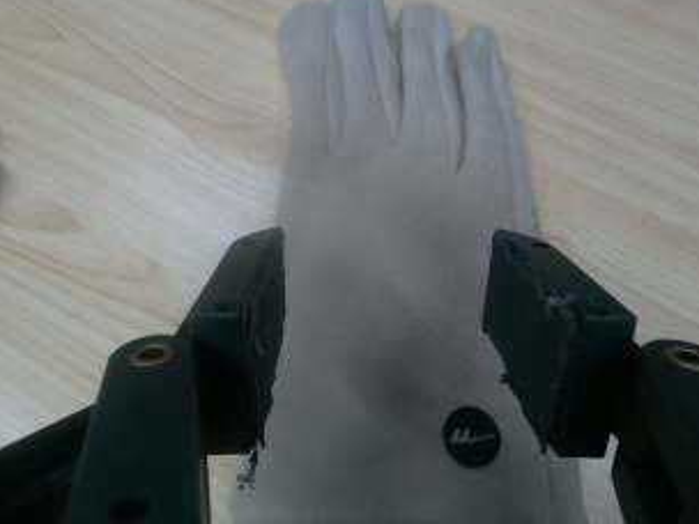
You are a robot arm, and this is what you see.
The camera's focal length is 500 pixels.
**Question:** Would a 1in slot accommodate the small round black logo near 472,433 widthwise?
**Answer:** Yes.

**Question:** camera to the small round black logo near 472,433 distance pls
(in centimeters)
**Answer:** 12.8cm.

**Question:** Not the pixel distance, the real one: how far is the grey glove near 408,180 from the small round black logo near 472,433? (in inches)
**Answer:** 3.1in.

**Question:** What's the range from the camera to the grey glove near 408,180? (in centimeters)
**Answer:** 16.5cm.

